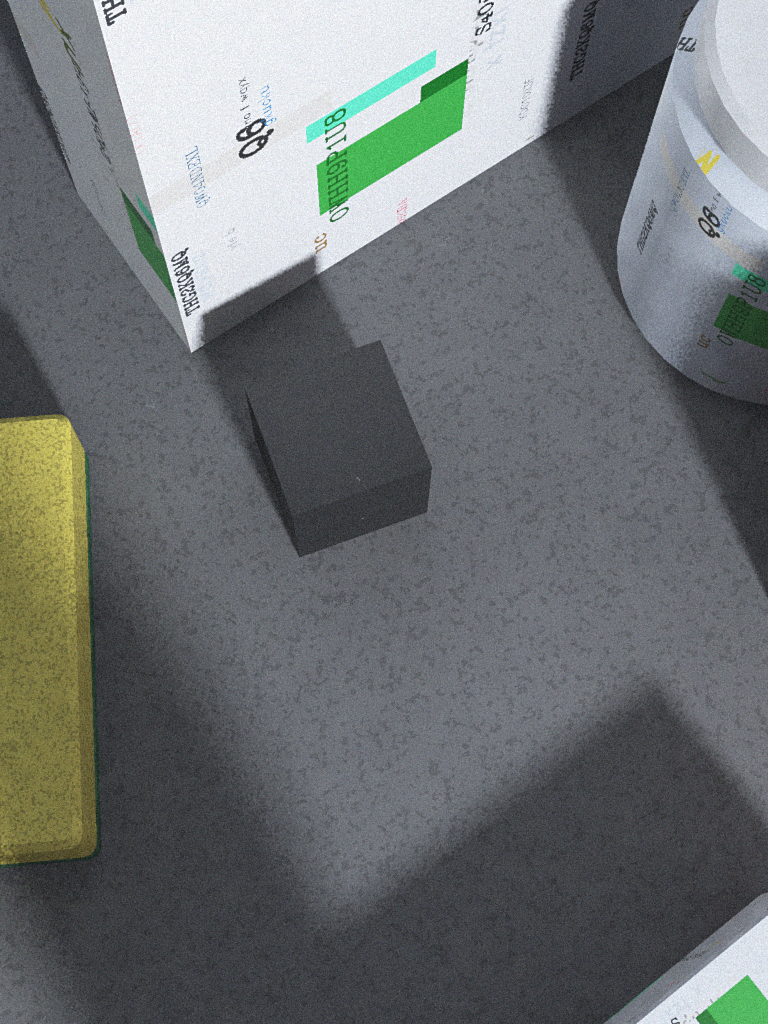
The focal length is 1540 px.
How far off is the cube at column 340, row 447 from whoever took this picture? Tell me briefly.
Depth: 377 millimeters.
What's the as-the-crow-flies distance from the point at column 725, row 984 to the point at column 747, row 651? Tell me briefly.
approx 94 millimeters
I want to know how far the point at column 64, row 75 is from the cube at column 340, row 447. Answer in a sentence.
I get 107 millimeters.
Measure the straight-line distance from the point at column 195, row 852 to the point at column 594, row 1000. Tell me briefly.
Somewhere around 104 millimeters.
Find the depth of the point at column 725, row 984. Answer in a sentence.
The point at column 725, row 984 sits about 336 millimeters away.
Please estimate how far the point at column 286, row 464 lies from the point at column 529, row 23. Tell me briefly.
Straight line: 125 millimeters.
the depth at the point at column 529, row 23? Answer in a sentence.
The camera is 382 millimeters from the point at column 529, row 23.
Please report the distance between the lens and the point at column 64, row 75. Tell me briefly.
Approximately 345 millimeters.
